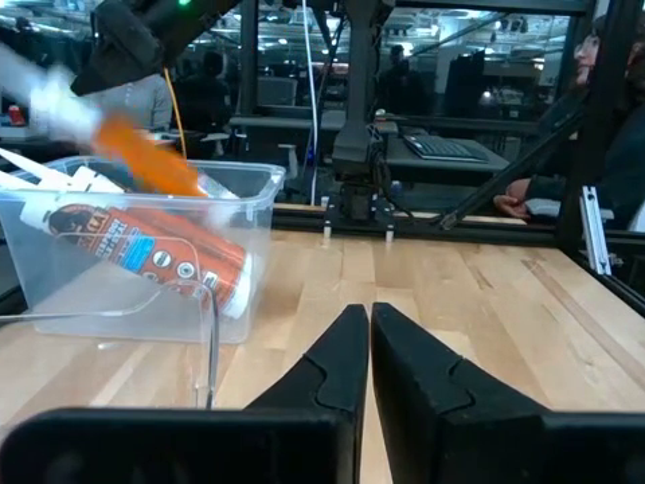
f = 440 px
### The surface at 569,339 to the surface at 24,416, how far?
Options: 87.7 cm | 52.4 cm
52.4 cm

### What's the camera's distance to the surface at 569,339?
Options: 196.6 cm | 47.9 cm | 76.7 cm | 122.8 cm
47.9 cm

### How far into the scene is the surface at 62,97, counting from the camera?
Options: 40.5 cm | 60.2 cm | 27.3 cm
40.5 cm

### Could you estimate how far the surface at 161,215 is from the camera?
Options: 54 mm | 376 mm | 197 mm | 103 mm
376 mm

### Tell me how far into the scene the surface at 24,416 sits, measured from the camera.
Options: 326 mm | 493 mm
326 mm

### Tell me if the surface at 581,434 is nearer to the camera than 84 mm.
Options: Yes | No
Yes

